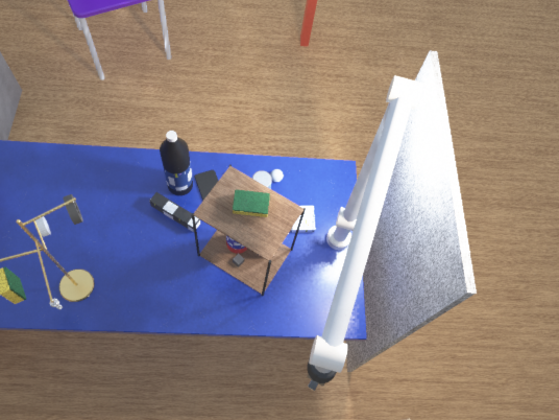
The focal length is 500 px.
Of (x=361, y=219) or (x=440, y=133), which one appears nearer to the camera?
(x=361, y=219)

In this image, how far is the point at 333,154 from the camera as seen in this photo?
103.88 inches

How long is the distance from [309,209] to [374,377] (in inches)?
35.29

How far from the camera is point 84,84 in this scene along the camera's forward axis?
2.684 meters

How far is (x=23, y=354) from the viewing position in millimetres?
2082

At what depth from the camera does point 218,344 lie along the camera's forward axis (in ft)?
7.125

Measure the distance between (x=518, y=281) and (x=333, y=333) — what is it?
5.652ft

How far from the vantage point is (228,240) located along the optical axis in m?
1.602

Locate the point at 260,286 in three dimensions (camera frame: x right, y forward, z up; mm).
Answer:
(-62, 1628, -247)

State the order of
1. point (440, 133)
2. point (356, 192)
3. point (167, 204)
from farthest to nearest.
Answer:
point (167, 204) > point (356, 192) > point (440, 133)

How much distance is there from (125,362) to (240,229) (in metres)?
1.085

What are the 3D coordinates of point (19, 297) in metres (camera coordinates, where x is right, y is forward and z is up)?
(-0.679, 1.315, -0.227)

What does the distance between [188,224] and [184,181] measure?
0.466 feet

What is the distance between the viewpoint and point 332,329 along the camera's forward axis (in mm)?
1056

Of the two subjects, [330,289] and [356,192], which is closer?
[356,192]

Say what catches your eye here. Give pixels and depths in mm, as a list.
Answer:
- bottle [176,164]: 1555 mm
- box [173,211]: 1669 mm
- sponge [250,203]: 1372 mm

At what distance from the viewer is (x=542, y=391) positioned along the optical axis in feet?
7.261

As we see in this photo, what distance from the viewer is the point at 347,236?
1.700m
